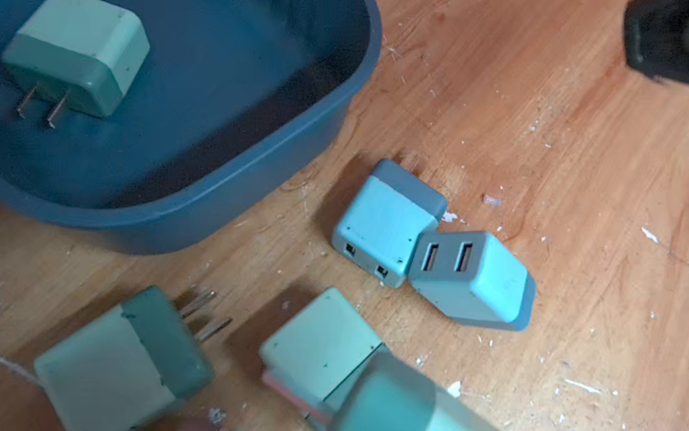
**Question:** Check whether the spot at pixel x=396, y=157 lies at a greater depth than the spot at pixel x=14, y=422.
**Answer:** yep

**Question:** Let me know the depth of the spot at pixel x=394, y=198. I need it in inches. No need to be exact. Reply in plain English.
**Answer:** It's 8 inches away.

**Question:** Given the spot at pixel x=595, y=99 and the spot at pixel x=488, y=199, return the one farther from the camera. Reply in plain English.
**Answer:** The farther one is the spot at pixel x=595, y=99.

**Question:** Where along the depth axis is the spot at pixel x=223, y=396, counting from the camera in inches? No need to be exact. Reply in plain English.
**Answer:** Roughly 8 inches from the viewpoint.

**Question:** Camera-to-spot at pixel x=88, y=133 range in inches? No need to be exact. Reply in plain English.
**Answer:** Close to 9 inches.

